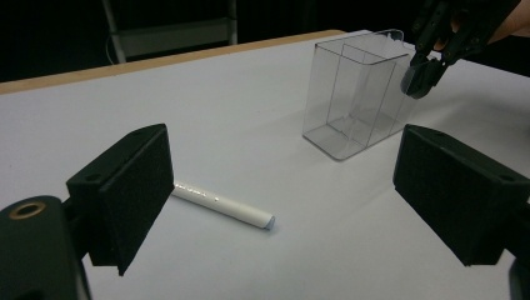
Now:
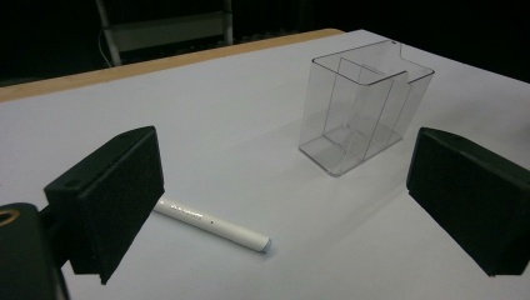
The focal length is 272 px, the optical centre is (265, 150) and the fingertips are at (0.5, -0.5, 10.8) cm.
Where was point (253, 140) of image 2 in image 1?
[257, 128]
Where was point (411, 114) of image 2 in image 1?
[412, 105]
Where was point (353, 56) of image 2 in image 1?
[356, 43]
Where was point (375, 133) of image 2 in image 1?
[377, 122]
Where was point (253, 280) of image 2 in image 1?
[256, 255]
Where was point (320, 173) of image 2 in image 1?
[324, 158]
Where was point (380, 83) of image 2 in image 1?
[382, 64]
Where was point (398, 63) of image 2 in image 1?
[400, 51]
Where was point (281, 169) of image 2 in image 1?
[285, 155]
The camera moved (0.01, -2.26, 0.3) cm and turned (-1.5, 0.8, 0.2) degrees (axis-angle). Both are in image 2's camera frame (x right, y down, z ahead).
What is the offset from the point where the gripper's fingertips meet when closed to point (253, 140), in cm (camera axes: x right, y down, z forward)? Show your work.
In image 1: (257, 128)
Lens distortion: small
With the camera's turn undone = (257, 128) rotated by (1.5, -0.8, -0.2) degrees = (253, 121)
Shift in y = 121 - 140 = -19 px
Pixels from centre = 121 - 150 = -29 px
Depth = (focal length * move down - pixels from centre * move ahead) / shift = (272 * (-2.26) - (-29) * 0.3) / (-19) = (-614.72 - (-8.7)) / (-19) = -606.02 / (-19) = 31.9 cm
Right of the camera = (x - centre x) * depth / focal length = (253 - 265) * 31.9 / 272 = -1.4 cm
Down from the camera = (y - centre y) * depth / focal length = (140 - 150) * 31.9 / 272 = -1.2 cm
Offset = (right, down, depth) - fingertips = (-1.4, -1.2, 31.9) - (0.5, -0.5, 10.8) = (-1.9, -0.7, 21.1) cm
Would closing now pinch that exact spot? no
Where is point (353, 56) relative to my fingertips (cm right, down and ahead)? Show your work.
In image 1: (356, 43)
Lens distortion: small
With the camera's turn undone = (356, 43) rotated by (1.5, -0.8, -0.2) degrees = (352, 35)
Shift in y = 35 - 56 = -21 px
Pixels from centre = 35 - 150 = -115 px
Depth = (focal length * move down - pixels from centre * move ahead) / shift = (272 * (-2.26) - (-115) * 0.3) / (-21) = (-614.72 - (-34.5)) / (-21) = -580.22 / (-21) = 27.6 cm
Right of the camera = (x - centre x) * depth / focal length = (353 - 265) * 27.6 / 272 = 8.9 cm
Down from the camera = (y - centre y) * depth / focal length = (56 - 150) * 27.6 / 272 = -9.5 cm
Offset = (right, down, depth) - fingertips = (8.9, -9.5, 27.6) - (0.5, -0.5, 10.8) = (8.4, -9.0, 16.8) cm
Would closing now pinch that exact spot? no
